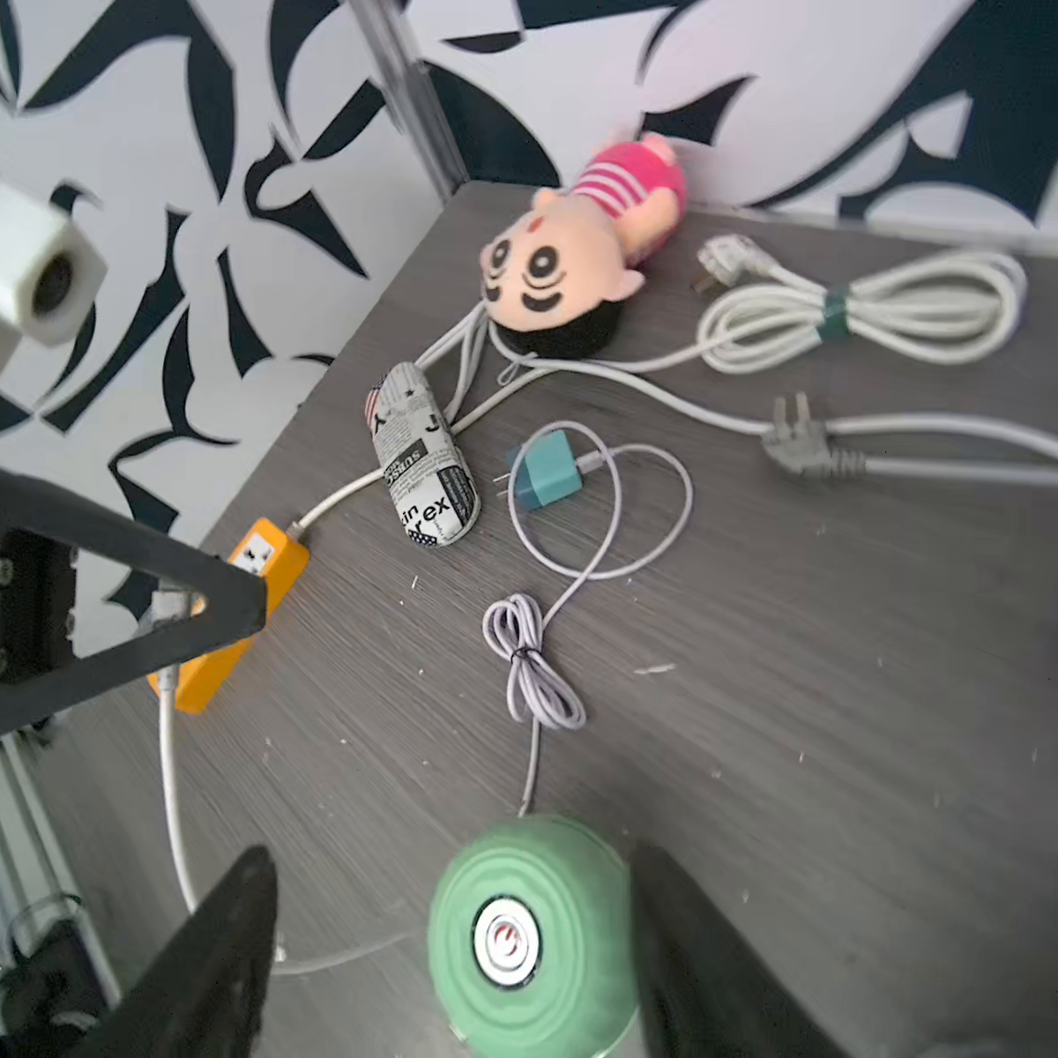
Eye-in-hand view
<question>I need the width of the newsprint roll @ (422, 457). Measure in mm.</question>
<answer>61 mm.</answer>
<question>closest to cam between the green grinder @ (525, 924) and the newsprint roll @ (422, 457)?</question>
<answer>The green grinder.</answer>
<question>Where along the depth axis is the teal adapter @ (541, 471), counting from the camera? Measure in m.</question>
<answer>0.415 m.</answer>
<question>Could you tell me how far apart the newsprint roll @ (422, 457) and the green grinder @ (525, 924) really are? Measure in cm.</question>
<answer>29.9 cm.</answer>
